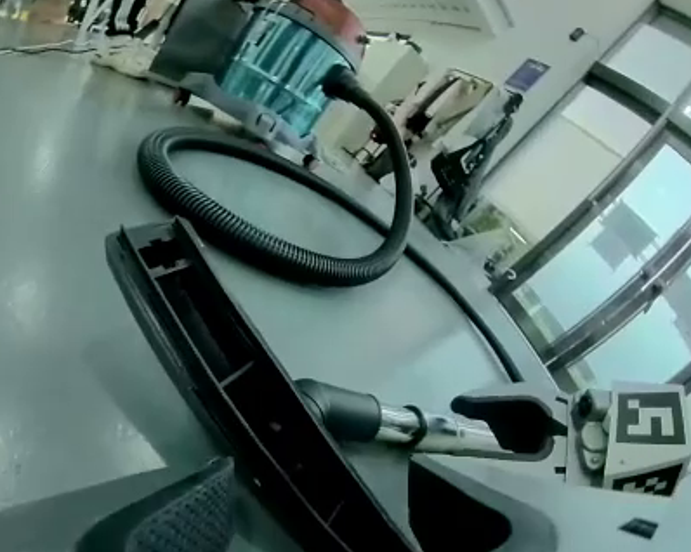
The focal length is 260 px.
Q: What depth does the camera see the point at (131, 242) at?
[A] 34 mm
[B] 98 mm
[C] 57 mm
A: B
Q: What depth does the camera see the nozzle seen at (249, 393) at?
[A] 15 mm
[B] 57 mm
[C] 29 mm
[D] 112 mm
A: D
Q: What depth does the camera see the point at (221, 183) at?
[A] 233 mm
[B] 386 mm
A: B
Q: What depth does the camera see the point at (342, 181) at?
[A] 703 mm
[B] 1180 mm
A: B
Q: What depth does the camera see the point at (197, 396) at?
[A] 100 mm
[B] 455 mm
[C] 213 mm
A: A
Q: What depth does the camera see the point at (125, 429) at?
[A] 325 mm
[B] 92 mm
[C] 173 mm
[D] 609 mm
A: B
